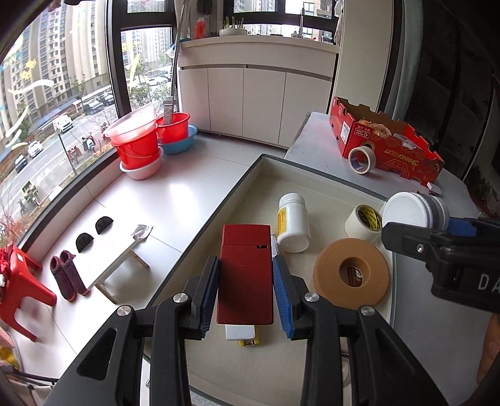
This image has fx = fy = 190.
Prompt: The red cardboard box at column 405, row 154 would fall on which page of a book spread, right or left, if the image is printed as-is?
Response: Right.

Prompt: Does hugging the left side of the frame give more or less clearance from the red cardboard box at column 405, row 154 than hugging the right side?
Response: More.

